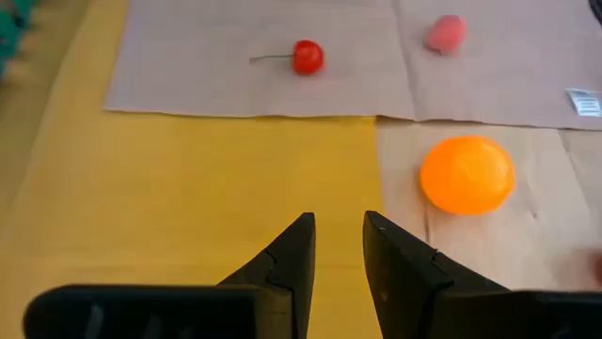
What distance is the yellow cloth at <160, 196> from the robot's fingertips? The distance separating the yellow cloth at <160, 196> from the fingertips is 4.9in.
